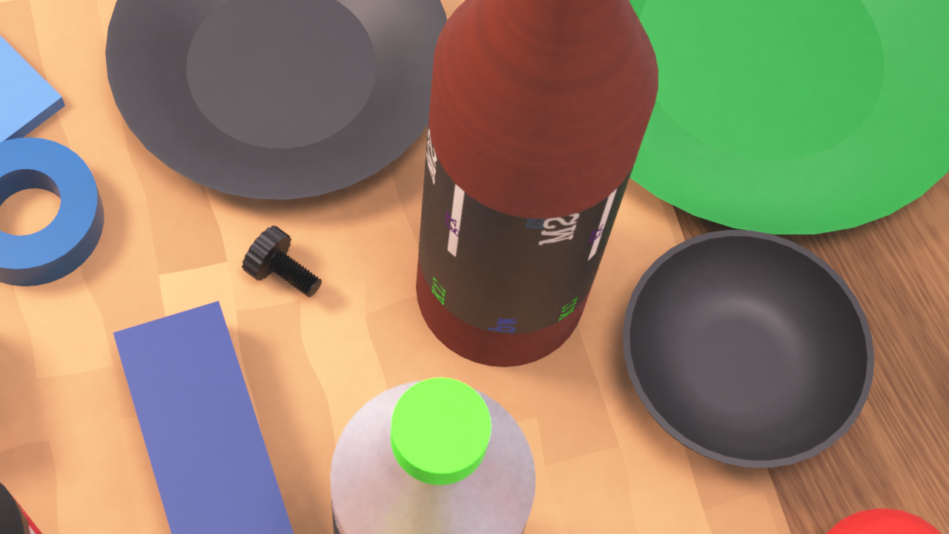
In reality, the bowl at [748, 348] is 10.7 centimeters wide.
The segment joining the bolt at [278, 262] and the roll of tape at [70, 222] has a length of 9.1 centimeters.
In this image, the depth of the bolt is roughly 66.6 centimeters.
